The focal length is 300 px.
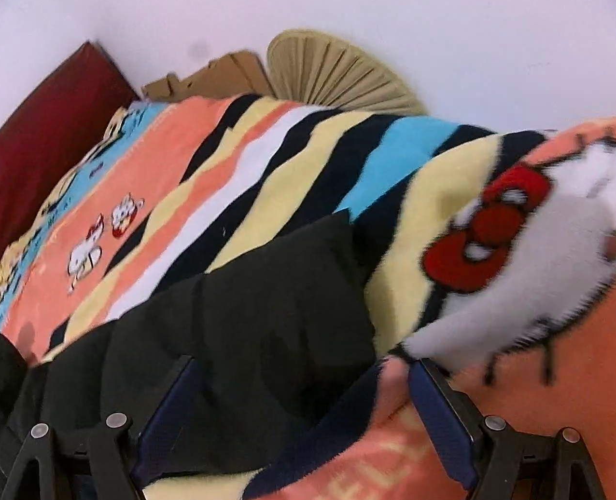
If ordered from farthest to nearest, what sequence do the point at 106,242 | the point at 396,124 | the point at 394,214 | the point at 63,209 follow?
the point at 63,209 → the point at 106,242 → the point at 396,124 → the point at 394,214

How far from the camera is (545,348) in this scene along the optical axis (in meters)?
0.063

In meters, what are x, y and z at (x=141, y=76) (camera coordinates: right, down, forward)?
(-0.698, -0.762, 0.959)

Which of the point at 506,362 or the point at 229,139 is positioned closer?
the point at 506,362

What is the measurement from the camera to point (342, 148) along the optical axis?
0.222 metres

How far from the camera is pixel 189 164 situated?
378 mm

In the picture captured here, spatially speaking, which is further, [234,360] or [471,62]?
[471,62]

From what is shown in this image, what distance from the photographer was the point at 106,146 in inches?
36.46

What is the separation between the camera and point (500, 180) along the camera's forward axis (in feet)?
0.377

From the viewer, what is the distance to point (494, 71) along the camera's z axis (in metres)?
0.196

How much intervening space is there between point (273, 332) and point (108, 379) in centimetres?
13.9

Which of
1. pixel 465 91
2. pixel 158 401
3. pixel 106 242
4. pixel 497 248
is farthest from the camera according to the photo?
pixel 106 242

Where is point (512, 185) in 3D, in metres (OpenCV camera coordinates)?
(0.090, -0.030, 0.106)

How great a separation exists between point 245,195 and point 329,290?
0.164 m

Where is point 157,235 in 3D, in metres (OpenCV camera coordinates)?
(-0.175, -0.020, 0.314)

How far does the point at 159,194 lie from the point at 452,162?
0.411 m

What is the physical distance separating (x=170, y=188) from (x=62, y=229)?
1.922 ft

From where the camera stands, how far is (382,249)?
0.496 feet

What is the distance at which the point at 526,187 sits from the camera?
98 millimetres

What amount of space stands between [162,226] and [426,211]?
0.289m

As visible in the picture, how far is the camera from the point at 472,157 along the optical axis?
140mm

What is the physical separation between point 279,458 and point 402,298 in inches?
3.62

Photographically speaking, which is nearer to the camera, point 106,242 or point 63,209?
point 106,242
